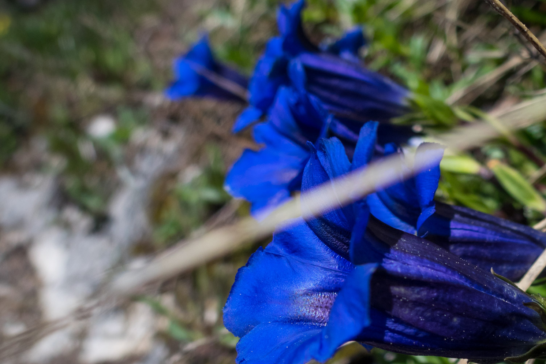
### At what distance from the camera does the white rock @ (119, 334) appear? Use a full sentence.
The depth of the white rock @ (119, 334) is 0.226m.

